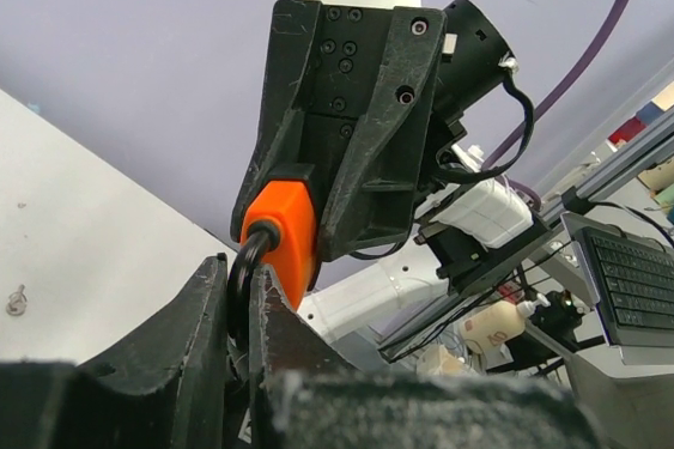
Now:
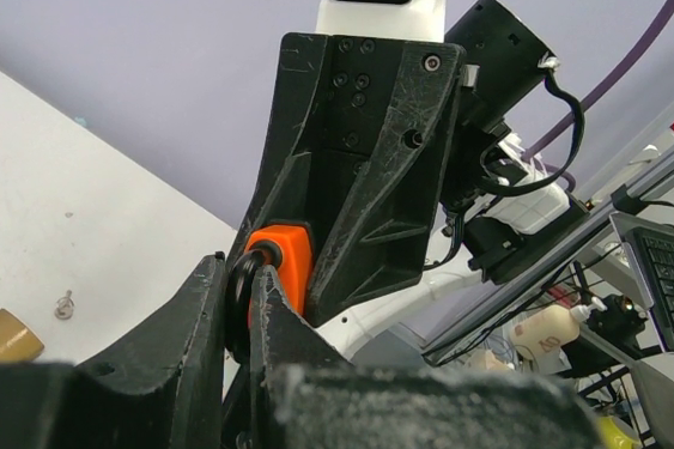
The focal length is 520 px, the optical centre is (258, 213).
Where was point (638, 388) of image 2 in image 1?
[572, 379]
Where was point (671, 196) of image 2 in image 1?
[616, 198]
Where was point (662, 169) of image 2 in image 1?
[609, 172]
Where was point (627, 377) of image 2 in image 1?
[562, 369]
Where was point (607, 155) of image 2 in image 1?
[558, 157]
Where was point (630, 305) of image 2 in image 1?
[569, 301]
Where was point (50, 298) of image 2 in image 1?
[1, 293]
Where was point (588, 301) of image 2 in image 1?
[533, 297]
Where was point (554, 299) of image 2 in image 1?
[502, 296]
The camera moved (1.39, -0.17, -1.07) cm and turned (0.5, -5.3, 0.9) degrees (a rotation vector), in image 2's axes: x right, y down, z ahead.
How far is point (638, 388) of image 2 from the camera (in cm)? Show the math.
Same point in image 1: (572, 379)
Lens distortion: small
Corrected for the turn = (572, 379) rotated by (-0.5, 5.3, -0.9) degrees = (646, 389)
Shift in x = 646 − 638 = 8 px, too small to triangulate
Estimated depth ≈ 200.5 cm
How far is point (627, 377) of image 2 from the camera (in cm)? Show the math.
Same point in image 1: (562, 369)
Lens distortion: small
Corrected for the turn = (562, 369) rotated by (-0.5, 5.3, -0.9) degrees = (634, 378)
Shift in x = 634 − 627 = 7 px, too small to triangulate
Estimated depth ≈ 222.2 cm
